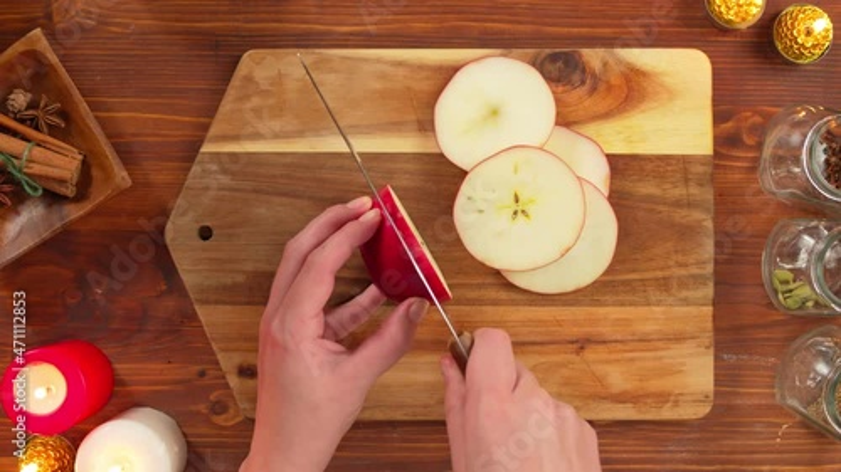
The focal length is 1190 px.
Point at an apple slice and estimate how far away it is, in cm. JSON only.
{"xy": [518, 209], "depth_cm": 68.9}
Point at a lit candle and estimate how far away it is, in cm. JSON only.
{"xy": [133, 444], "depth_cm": 68.9}
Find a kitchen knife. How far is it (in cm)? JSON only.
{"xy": [456, 343], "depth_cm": 63.6}
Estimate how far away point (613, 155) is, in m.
0.704
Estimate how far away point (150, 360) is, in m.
0.732
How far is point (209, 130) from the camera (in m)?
0.711
